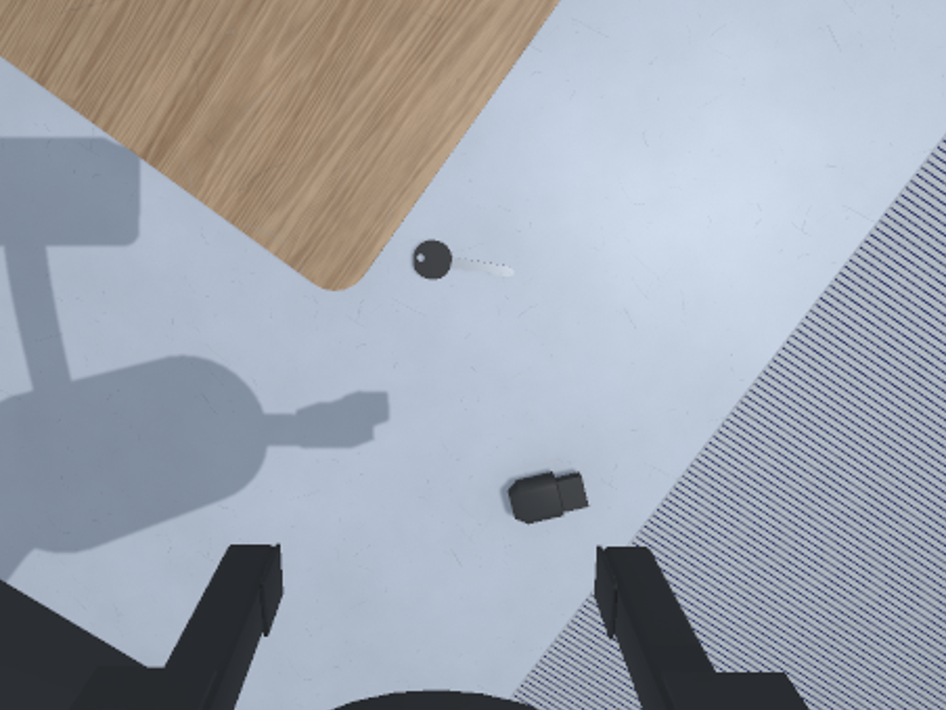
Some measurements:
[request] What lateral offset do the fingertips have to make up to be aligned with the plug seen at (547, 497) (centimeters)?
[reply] My estimate is 5.7 cm right.
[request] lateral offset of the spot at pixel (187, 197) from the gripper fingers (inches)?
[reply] My estimate is 5.0 in left.
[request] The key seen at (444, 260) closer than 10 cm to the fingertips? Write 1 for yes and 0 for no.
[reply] 0
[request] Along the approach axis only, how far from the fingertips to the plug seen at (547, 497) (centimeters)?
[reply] 18.4 cm ahead.
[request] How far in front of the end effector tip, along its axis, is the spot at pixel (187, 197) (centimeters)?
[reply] Something like 21.4 cm.
